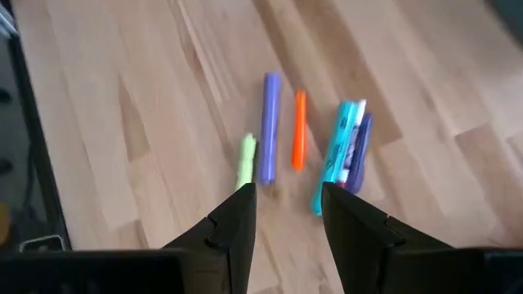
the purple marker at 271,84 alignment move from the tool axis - 0.5 centimeters left, 1.8 centimeters up
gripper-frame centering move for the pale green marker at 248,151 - 3.1 centimeters left, 4.9 centimeters down
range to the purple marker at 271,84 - 29.4 centimeters
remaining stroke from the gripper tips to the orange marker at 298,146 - 17.2 centimeters
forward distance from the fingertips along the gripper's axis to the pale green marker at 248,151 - 17.2 centimeters
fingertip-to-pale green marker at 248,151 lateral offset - 3.1 centimeters left
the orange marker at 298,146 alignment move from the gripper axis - 2.3 centimeters right, 4.3 centimeters down
